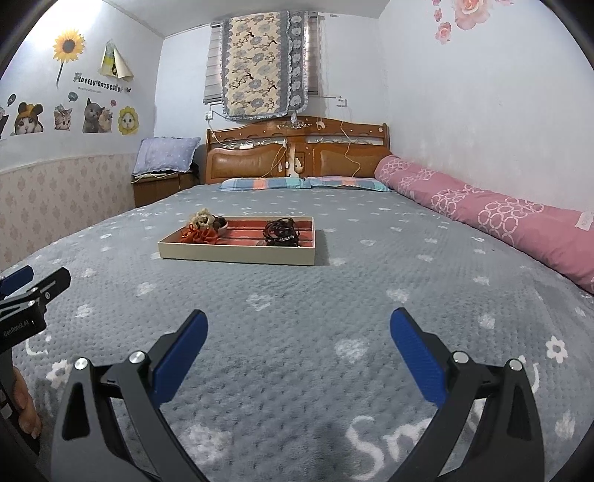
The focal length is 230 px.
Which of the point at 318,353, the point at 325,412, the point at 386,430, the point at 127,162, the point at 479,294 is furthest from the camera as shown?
the point at 127,162

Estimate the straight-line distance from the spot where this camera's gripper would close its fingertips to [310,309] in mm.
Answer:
166

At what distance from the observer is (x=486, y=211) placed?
598 mm

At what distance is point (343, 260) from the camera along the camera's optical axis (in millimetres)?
427

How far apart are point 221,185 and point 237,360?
5.272 feet

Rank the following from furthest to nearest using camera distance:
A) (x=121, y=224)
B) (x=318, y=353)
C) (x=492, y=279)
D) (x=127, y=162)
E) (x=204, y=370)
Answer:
(x=127, y=162)
(x=121, y=224)
(x=492, y=279)
(x=318, y=353)
(x=204, y=370)

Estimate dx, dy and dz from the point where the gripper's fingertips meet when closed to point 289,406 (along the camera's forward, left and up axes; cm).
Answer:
(1.8, 0.7, -9.3)

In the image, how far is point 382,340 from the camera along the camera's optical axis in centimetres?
21.8

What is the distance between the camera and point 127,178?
168.7 centimetres

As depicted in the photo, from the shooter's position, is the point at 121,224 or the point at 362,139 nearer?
the point at 121,224

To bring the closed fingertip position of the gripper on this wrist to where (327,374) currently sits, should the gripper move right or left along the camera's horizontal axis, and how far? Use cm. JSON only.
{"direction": "right", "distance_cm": 2.5}

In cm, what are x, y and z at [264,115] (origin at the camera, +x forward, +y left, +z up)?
(188.4, 31.0, 119.1)

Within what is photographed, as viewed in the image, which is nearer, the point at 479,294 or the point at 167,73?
the point at 479,294

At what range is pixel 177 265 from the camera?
1.309 feet

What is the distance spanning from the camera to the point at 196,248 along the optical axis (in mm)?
416

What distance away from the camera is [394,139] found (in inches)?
73.00

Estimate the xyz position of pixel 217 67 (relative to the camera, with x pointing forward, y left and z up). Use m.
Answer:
(1.737, 0.829, 1.825)

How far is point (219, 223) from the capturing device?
54.2 centimetres

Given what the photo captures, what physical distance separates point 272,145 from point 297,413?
2.116m

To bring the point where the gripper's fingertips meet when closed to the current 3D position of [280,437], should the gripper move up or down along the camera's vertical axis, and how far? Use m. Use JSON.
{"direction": "down", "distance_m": 0.102}

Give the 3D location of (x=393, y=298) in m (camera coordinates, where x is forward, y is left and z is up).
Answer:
(0.298, -0.136, -0.078)

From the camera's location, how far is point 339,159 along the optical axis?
1.929 meters

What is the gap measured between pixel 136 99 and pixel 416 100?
8.520 ft

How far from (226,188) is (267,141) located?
0.740 meters

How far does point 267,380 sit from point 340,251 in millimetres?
338

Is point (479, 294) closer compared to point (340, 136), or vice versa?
point (479, 294)

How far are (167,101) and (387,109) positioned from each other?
93.64 inches
